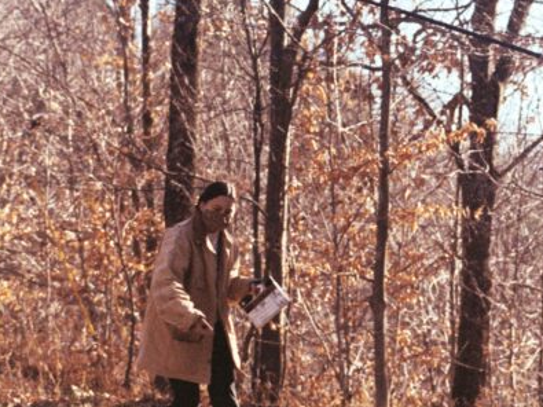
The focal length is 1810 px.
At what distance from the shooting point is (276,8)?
20793mm

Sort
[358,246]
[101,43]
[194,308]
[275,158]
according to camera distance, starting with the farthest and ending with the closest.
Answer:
[101,43] → [358,246] → [275,158] → [194,308]

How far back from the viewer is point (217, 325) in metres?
11.2

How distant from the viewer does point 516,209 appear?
32.0m

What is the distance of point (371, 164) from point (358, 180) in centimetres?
135

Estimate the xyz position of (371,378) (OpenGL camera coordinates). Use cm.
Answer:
(145, -253, -2634)

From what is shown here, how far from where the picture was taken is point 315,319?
2490 cm

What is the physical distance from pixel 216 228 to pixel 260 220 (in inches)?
543

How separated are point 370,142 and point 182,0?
378cm

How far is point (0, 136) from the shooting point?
37.6 metres

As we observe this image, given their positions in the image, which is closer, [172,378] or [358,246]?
[172,378]

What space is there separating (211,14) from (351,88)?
3.02 m

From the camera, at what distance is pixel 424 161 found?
2526 centimetres

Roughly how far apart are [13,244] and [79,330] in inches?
240

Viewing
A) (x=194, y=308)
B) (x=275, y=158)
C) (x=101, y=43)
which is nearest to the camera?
(x=194, y=308)

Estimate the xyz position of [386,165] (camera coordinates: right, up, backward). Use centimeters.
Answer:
(135, 44, -2125)

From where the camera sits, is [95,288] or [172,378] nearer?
[172,378]

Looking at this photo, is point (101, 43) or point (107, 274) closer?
point (107, 274)

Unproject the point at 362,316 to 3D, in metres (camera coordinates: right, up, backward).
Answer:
(1.25, -1.56, -24.95)

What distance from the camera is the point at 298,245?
24478 mm

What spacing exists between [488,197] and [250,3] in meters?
4.82

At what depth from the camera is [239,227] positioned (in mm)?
27831

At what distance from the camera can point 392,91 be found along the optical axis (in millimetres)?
22801
